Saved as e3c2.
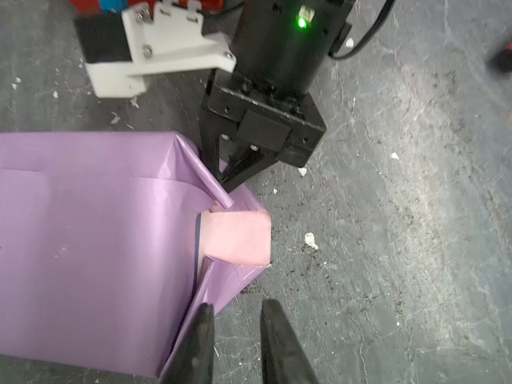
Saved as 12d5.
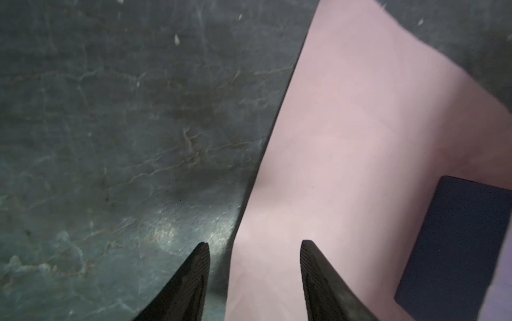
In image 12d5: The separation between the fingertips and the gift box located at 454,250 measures 177 mm.
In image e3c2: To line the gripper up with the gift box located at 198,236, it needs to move 28 mm to the left.
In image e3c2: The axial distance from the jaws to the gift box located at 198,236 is 114 mm.
